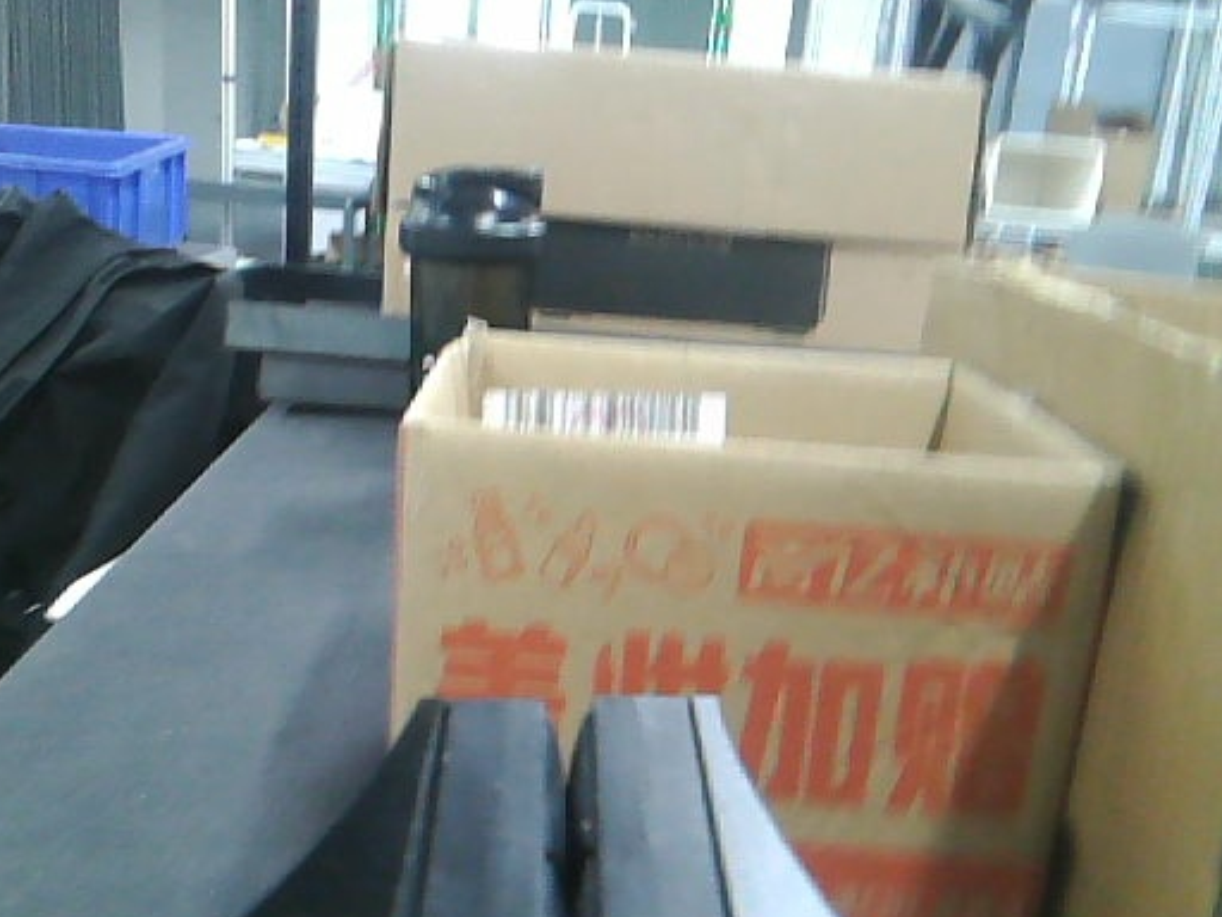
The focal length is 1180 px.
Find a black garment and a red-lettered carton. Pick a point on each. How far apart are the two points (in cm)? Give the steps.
Black garment: at (17, 366), depth ≈ 104.1 cm
Red-lettered carton: at (867, 562), depth ≈ 31.7 cm
Offset across the image ≈ 55.9 cm
Depth offset = 104.1 - 31.7 = 72.4 cm
Total distance = √(offset across the image² + depth offset²) = √(55.9² + 72.4²) = 91.5 cm
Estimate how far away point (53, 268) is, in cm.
107.5
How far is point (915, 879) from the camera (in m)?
0.346
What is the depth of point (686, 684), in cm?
33.0
